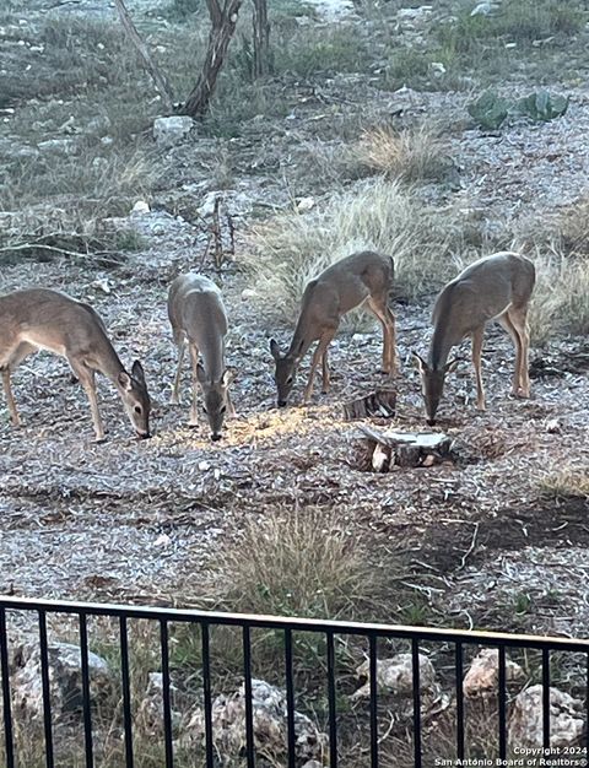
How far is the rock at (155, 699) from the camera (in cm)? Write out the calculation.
Opposite edges: (159, 672), (159, 732)
Real size: about 23.6 cm
Size in the image = 732 - 672 = 60 px
Focal length: about 1330 px
Distance = focal length * real size / size in the image = 1330 * 23.6 / 60 = 523.1 cm
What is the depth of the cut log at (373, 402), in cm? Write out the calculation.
Opposite edges: (343, 406), (396, 401)
Real size: about 38.7 cm
Size in the image = sqrt((396 - 343)^2 + (406 - 401)^2) = 53 px
Distance = focal length * real size / size in the image = 1330 * 38.7 / 53 = 971.2 cm
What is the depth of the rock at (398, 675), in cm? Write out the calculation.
Opposite edges: (357, 678), (435, 670)
Real size: about 32.8 cm
Size in the image = sqrt((435 - 357)^2 + (678 - 670)^2) = 78 px
Distance = focal length * real size / size in the image = 1330 * 32.8 / 78 = 559.3 cm
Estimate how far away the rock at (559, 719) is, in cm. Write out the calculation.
Opposite edges: (509, 721), (584, 721)
Real size: about 28.2 cm
Size in the image = 584 - 509 = 75 px
Distance = focal length * real size / size in the image = 1330 * 28.2 / 75 = 500.1 cm
